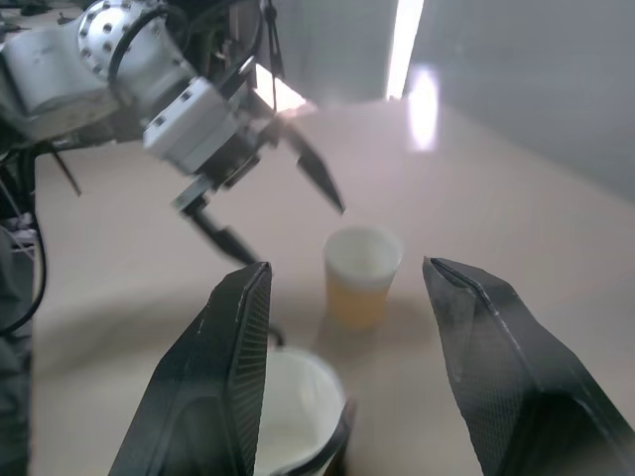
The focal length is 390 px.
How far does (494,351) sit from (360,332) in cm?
31.9

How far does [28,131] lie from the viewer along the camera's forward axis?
0.834 feet

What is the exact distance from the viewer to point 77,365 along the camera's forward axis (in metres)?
0.344

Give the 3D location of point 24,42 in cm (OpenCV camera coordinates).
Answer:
(-17.4, -11.8, 23.4)

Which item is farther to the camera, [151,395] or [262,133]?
[262,133]

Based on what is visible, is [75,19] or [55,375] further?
[55,375]

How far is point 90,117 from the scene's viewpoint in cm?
26.4

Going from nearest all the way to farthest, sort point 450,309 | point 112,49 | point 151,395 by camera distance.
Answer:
point 151,395, point 450,309, point 112,49

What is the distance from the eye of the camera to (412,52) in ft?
3.140

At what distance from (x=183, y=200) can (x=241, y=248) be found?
0.052 meters

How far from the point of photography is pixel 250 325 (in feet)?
0.244

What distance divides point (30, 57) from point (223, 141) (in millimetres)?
128

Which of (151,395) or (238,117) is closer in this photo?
(151,395)

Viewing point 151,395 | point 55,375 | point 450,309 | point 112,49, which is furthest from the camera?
point 55,375

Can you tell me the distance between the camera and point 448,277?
3.46 inches

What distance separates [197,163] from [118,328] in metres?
0.225

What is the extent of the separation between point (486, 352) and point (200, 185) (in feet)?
0.734

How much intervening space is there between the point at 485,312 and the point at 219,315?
0.049m

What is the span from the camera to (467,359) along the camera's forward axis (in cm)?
7.7

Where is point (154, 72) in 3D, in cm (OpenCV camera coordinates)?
(-9.8, -10.3, 24.2)

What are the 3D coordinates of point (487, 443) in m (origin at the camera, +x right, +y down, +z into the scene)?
(0.032, 0.037, 0.070)

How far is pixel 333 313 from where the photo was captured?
38.4cm

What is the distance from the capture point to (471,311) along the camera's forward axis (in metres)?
0.076
